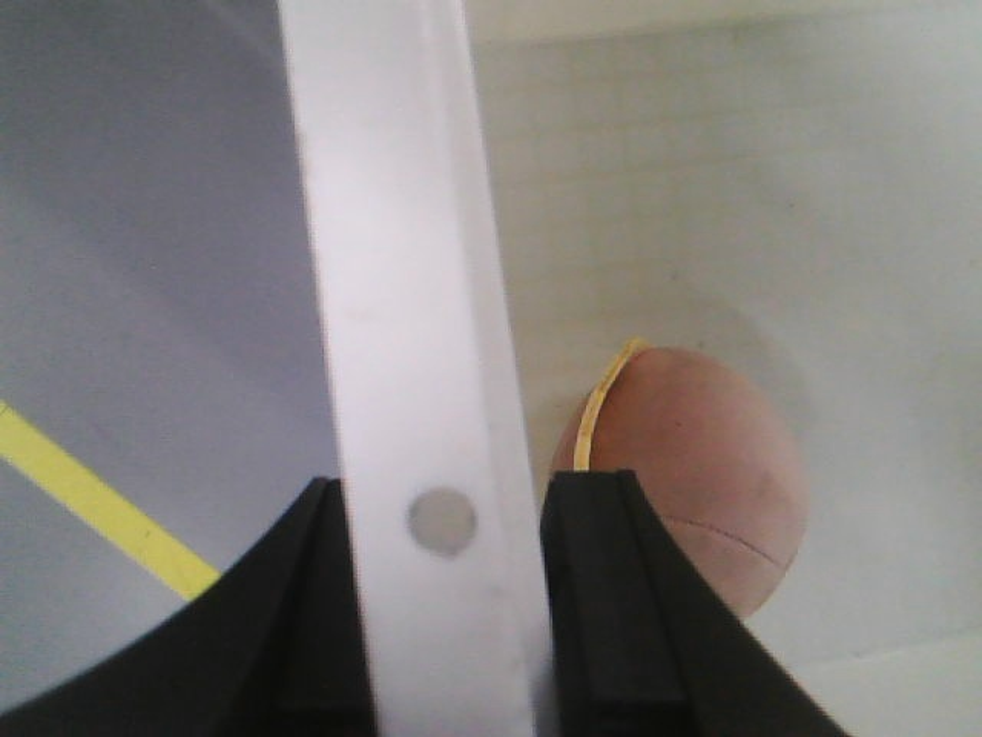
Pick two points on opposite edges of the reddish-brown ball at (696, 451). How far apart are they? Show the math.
Actual size ≈ 7.2 cm
Opposite edges: (621, 374), (795, 552)
Size in the image = √((795 − 621)² + (552 − 374)²) = 249 px
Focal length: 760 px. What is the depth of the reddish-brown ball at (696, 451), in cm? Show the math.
Depth = focal length × actual size / size in the image = 760 × 7.2 / 249 = 22.0 cm
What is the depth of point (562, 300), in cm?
30.4
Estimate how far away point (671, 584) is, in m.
0.09
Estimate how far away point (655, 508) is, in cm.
20.9
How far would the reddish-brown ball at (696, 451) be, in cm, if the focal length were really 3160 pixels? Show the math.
Depth = focal length × actual size / size in the image = 3160 × 7.2 / 249 = 91.4 cm
